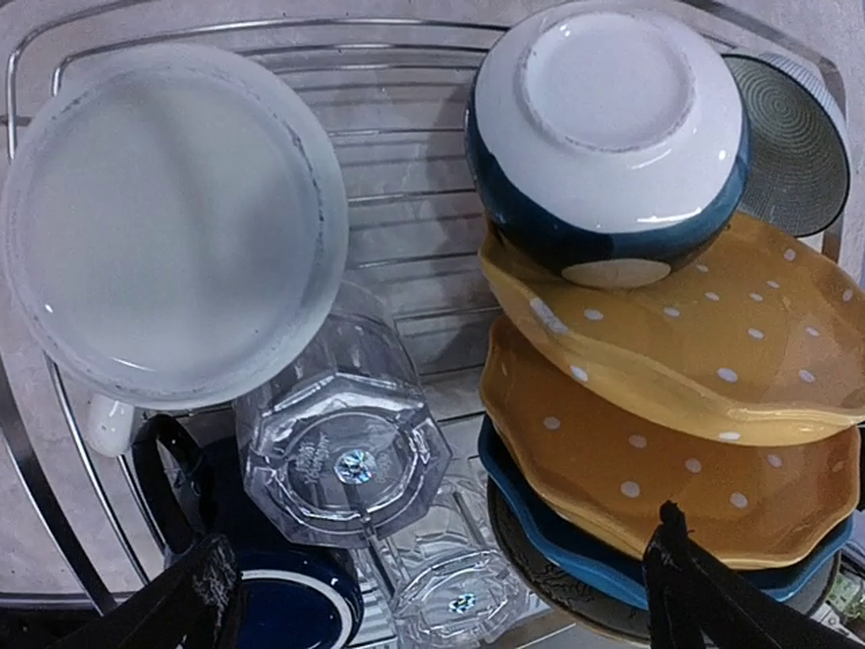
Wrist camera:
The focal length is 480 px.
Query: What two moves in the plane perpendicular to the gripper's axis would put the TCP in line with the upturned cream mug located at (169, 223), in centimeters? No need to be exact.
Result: The alignment correction needed for the upturned cream mug located at (169, 223) in the end effector's frame is 7 centimeters to the left and 6 centimeters up.
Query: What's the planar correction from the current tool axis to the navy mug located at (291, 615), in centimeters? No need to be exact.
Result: The alignment correction needed for the navy mug located at (291, 615) in the gripper frame is 6 centimeters to the left and 8 centimeters down.
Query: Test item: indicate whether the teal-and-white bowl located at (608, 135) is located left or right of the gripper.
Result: Hmm, right.
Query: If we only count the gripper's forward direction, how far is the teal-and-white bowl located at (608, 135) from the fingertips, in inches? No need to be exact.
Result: That'd be 3 inches.
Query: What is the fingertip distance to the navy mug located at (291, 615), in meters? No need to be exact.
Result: 0.10 meters in a straight line.
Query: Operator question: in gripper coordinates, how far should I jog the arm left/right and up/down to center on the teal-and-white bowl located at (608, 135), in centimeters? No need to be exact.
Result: The in-plane displacement from the gripper axis to the teal-and-white bowl located at (608, 135) amounts to 5 centimeters to the right and 8 centimeters up.
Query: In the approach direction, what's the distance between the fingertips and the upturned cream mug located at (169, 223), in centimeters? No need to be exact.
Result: Estimated 4 centimeters.
